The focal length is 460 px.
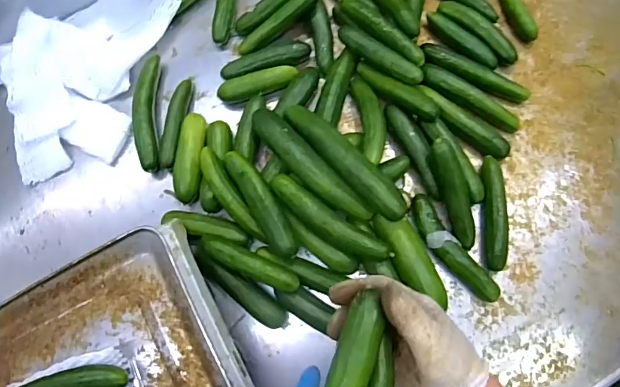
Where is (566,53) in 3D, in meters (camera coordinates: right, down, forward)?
(0.376, -0.211, 0.583)

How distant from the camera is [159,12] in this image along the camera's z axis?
60.5 cm

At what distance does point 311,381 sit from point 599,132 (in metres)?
0.512

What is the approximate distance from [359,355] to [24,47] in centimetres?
60.7

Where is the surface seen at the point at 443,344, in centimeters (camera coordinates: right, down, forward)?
(10.2, 11.5, 32.9)

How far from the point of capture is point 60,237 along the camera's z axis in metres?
0.575

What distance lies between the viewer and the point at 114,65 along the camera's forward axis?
607 millimetres

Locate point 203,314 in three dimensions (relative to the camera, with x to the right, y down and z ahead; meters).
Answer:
(-0.108, 0.121, 0.444)

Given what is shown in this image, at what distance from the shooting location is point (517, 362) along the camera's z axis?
0.497 metres

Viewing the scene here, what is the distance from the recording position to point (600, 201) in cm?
53.4

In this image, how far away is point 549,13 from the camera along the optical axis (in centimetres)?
59.9

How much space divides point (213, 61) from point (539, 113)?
1.482ft

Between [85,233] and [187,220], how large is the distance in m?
0.170

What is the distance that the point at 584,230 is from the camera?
20.71 inches

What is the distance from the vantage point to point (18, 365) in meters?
0.438

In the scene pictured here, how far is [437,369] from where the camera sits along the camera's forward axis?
1.083ft
